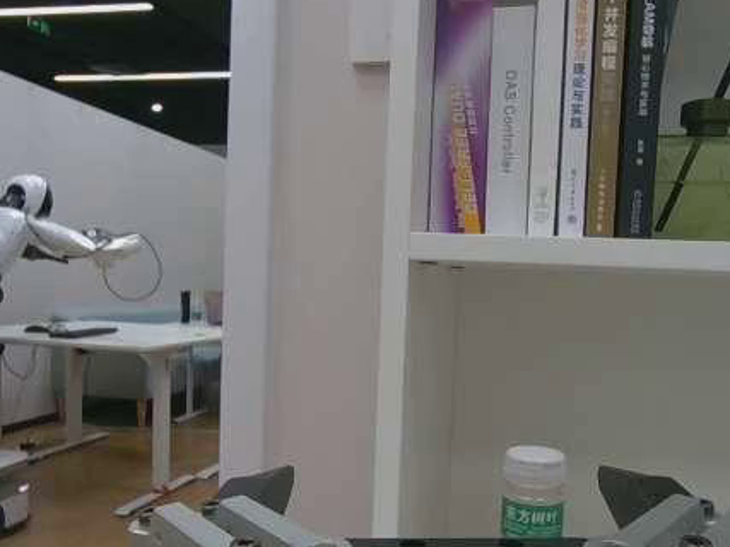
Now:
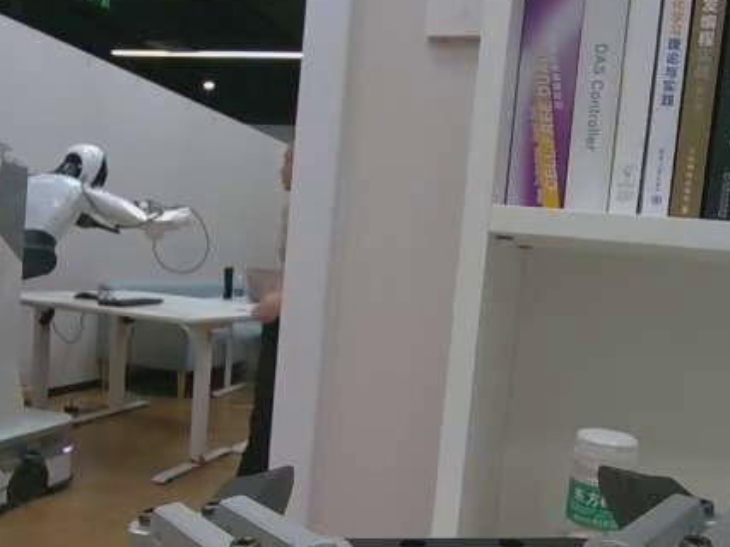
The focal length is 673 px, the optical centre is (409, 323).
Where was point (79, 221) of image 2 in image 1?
[25, 253]
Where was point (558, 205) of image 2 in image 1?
[478, 230]
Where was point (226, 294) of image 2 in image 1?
[184, 319]
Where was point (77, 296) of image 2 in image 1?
[27, 330]
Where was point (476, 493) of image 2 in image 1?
[417, 514]
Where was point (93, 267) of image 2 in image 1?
[42, 299]
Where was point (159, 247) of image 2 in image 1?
[110, 275]
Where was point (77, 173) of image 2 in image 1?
[21, 204]
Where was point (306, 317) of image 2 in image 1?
[248, 346]
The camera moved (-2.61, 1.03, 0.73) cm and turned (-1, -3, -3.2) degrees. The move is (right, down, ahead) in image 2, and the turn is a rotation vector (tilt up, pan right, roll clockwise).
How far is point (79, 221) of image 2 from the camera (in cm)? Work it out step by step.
In image 1: (25, 253)
Lens distortion: small
Corrected for the turn = (25, 253) rotated by (1, 3, 3.2) degrees = (74, 223)
Parallax in x = 74 − 79 = -5 px, too small to triangulate
Estimated depth ≈ 281.8 cm
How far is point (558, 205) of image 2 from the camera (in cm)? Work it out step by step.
In image 1: (478, 230)
Lens distortion: small
Corrected for the turn = (478, 230) rotated by (1, 3, 3.2) degrees = (520, 222)
Parallax in x = 520 − 558 = -38 px
Pixels from centre = 520 − 409 = 111 px
Depth = (focal length × move right − pixels from centre × move ahead) ÷ parallax = (673 × (-2.61) − 111 × 0.73) ÷ (-38) = (-1756.53 − 81.03) ÷ (-38) = -1837.56 ÷ (-38) = 48.4 cm
